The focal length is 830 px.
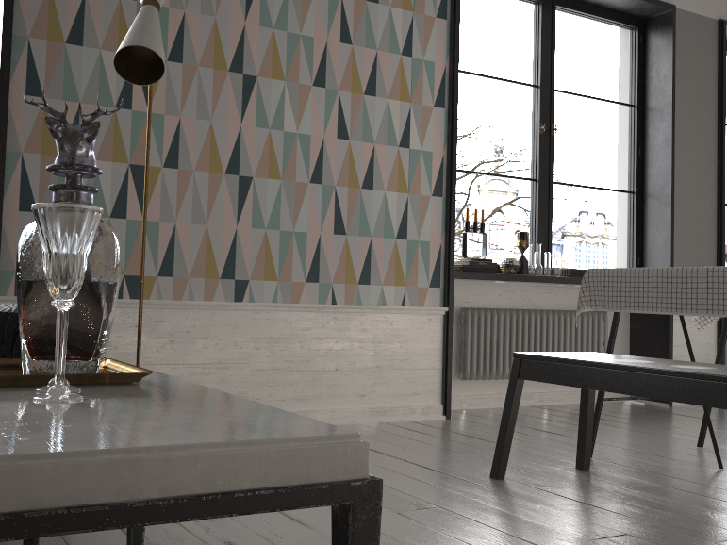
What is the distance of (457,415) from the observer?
15.3ft

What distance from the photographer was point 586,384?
2.73 m

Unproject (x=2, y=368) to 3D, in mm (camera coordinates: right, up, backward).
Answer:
(-552, -146, -1258)

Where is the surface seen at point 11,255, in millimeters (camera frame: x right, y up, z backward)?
(-1448, 68, -3378)

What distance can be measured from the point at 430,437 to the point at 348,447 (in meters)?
3.19

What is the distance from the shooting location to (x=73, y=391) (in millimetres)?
1032

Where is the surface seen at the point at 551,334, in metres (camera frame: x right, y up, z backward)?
(1.15, -0.38, -5.20)

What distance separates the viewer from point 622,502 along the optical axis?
2.77m

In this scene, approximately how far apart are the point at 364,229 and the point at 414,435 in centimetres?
106

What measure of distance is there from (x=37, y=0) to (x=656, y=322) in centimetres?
417

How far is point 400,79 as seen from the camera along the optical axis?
441cm

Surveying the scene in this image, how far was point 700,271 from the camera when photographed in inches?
120

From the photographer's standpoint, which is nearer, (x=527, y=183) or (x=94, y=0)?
(x=94, y=0)

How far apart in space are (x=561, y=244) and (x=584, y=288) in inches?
1788

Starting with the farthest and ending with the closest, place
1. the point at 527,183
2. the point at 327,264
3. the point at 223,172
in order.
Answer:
the point at 527,183
the point at 327,264
the point at 223,172

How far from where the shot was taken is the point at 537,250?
197 inches

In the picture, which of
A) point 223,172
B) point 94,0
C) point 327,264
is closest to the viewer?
point 94,0

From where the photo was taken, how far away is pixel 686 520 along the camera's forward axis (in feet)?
8.44

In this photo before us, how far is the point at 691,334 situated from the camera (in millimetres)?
5612

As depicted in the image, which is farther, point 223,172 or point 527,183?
point 527,183

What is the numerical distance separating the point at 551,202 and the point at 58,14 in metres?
3.10

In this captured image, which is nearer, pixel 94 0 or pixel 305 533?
pixel 305 533

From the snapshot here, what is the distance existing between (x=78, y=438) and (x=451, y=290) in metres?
3.88
